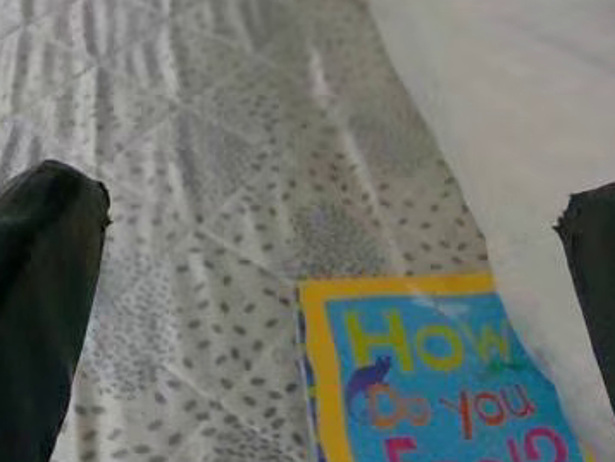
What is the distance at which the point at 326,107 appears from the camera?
59.3 centimetres

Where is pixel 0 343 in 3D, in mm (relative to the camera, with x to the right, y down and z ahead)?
(-29, 11, 66)

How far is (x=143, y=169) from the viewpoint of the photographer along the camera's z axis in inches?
20.90

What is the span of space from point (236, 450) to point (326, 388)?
0.063 m

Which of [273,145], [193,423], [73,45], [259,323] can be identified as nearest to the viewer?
[193,423]

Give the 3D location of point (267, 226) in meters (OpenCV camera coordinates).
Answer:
(-0.029, -0.003, 0.502)

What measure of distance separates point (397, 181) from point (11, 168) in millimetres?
297

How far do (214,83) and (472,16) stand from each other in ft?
0.741

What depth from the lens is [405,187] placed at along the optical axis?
541mm

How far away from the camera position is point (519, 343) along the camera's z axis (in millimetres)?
455

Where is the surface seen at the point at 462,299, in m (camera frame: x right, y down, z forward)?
(0.102, 0.044, 0.473)

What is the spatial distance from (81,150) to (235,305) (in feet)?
0.621

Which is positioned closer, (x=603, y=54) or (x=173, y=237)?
(x=603, y=54)

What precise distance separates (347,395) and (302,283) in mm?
82

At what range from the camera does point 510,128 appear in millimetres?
445

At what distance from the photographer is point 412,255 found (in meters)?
0.502

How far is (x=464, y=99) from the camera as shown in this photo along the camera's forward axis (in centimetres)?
48.8

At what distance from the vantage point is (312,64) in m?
0.629

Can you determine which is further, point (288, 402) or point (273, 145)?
point (273, 145)

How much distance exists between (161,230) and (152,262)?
29mm

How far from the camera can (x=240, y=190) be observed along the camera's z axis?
1.718 feet

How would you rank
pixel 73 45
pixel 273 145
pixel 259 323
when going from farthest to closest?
pixel 73 45 → pixel 273 145 → pixel 259 323

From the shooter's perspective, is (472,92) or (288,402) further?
(472,92)
